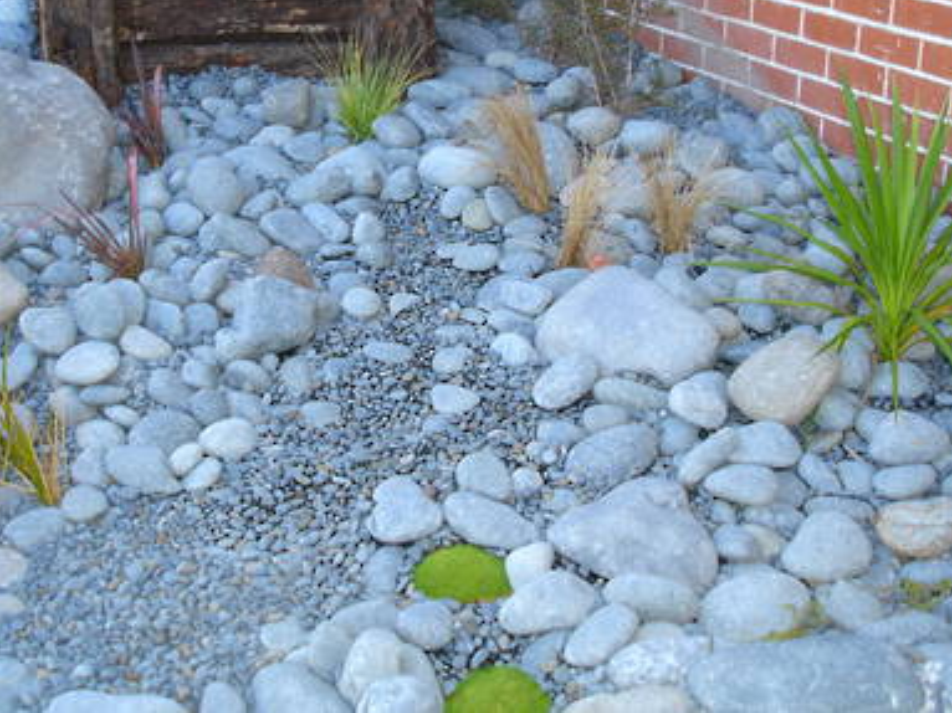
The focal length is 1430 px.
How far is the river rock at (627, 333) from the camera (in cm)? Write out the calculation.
Endpoints: (548, 309), (718, 354)
Physical size ≈ 37.8 cm
Size in the image = √((718 - 548)² + (354 - 309)²) = 176 px
Distance from the camera = focal length · physical size / size in the image = 1430 · 37.8 / 176 = 307.1 cm
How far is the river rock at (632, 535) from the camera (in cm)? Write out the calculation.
Endpoints: (548, 529), (718, 555)
Physical size ≈ 30.5 cm
Size in the image = √((718 - 548)² + (555 - 529)²) = 172 px
Distance from the camera = focal length · physical size / size in the image = 1430 · 30.5 / 172 = 253.6 cm
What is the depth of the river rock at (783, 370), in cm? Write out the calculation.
Endpoints: (820, 335), (749, 419)
Physical size ≈ 21.9 cm
Size in the image = √((820 - 749)² + (419 - 335)²) = 110 px
Distance from the camera = focal length · physical size / size in the image = 1430 · 21.9 / 110 = 284.7 cm
